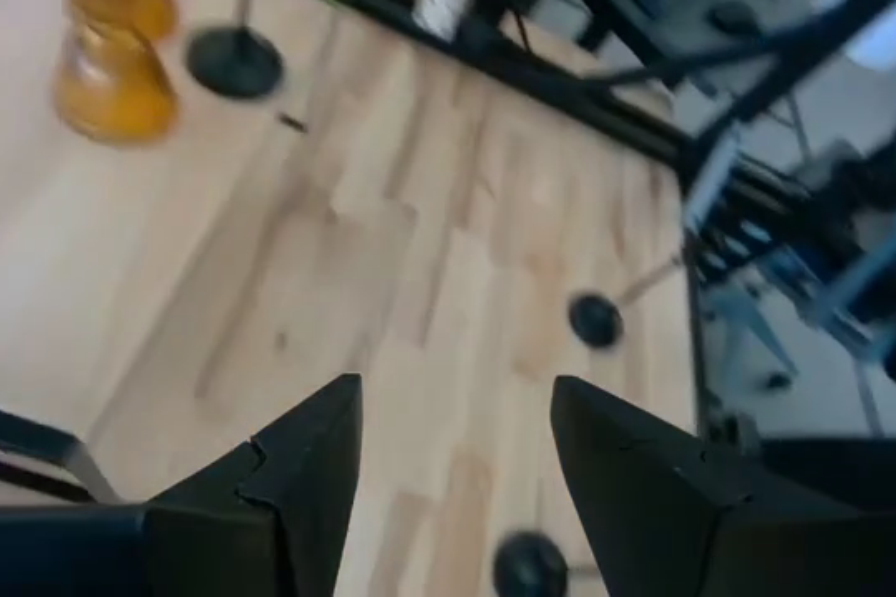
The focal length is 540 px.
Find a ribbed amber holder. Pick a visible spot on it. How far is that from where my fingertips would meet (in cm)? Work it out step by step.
Where the fingertips would meet: at (461, 397), depth ≈ 11.0 cm
Ribbed amber holder: at (113, 93), depth ≈ 30.4 cm
Forward = object depth − fingertip depth = 30.4 − 11.0 = 19.4 cm
Right of the fingertips ≈ -18.0 cm
Down from the fingertips ≈ -13.9 cm
Distance = √(forward² + right² + down²) = √(19.4² + (-18.0)² + (-13.9)²) = 29.9 cm
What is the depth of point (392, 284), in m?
0.51
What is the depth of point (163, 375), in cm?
40.4
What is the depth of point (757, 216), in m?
0.81
